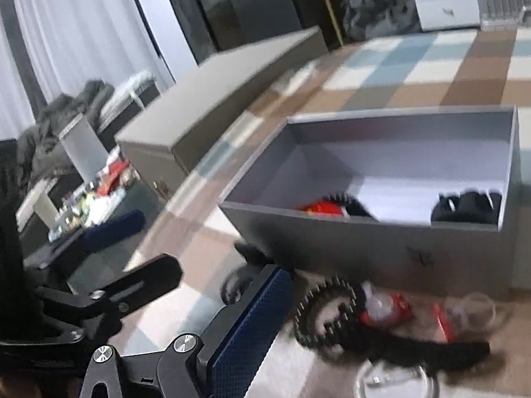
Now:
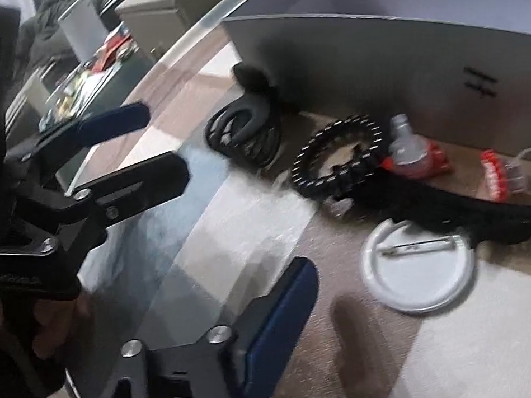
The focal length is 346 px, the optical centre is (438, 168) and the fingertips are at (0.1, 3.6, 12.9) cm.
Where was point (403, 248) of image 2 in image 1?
[382, 380]
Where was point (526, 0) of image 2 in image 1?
[464, 151]
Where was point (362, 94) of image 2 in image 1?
[338, 262]
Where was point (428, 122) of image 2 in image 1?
[392, 277]
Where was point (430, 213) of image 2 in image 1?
[399, 353]
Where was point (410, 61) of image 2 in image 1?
[367, 241]
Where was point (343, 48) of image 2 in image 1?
[316, 235]
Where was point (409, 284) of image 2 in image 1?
out of view
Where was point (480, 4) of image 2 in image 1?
[428, 159]
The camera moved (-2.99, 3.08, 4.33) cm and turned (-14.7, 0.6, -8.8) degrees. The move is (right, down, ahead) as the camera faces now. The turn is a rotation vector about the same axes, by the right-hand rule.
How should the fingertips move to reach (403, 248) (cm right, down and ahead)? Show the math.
Same point in image 1: (382, 380)
Lens distortion: too large to triangulate
Depth ~ 13.1 cm
Right of the camera = (x - centre x) * depth / focal length = (403 - 438) * 13.1 / 346 = -1.3 cm
Down from the camera = (y - centre y) * depth / focal length = (248 - 168) * 13.1 / 346 = 3.0 cm
Offset = (right, down, depth) - fingertips = (-1.3, 3.0, 13.1) - (0.1, 3.6, 12.9) = (-1.4, -0.6, 0.2) cm
Between the fingers? yes
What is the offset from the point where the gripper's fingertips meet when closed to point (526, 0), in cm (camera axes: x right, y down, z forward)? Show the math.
Same point in image 1: (464, 151)
Lens distortion: too large to triangulate
Depth ~ 18.2 cm
Right of the camera ~ 5.2 cm
Down from the camera ~ -9.9 cm
Offset = (right, down, depth) - fingertips = (5.2, -9.9, 18.2) - (0.1, 3.6, 12.9) = (5.1, -13.5, 5.3) cm
Between the fingers? no
